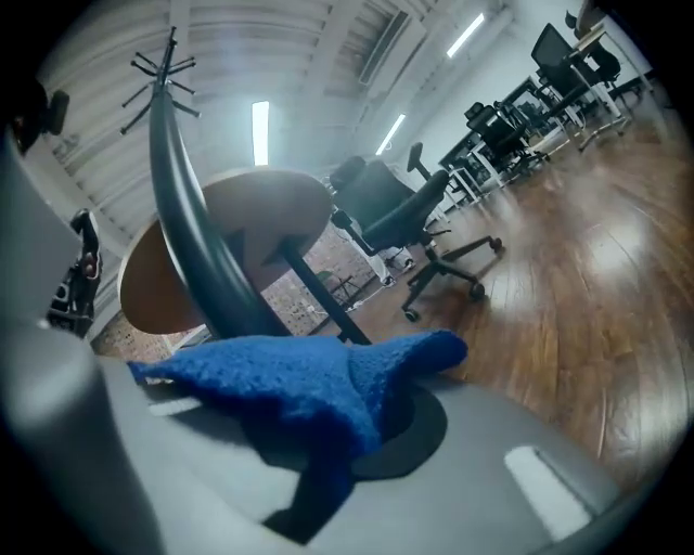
Looking at this photo, what's the depth of the point at <351, 190>?
(1) 2.2 metres
(2) 0.7 metres
(3) 1.2 metres
3
I want to know how far the point at <336, 267> is from the point at <390, 332>.
(1) 8.0 metres
(2) 4.4 metres
(3) 2.4 metres
3
Please identify which of the point at <299, 286> and the point at <406, 273> is nearest the camera.
(1) the point at <299, 286>
(2) the point at <406, 273>
2
Ranking the point at <485, 210> and the point at <390, 332> by distance from the camera, which comes out farther?
(1) the point at <390, 332>
(2) the point at <485, 210>
2
Tell me the distance between the camera and the point at <343, 300>.
(1) 3.1 metres
(2) 1.5 metres
1
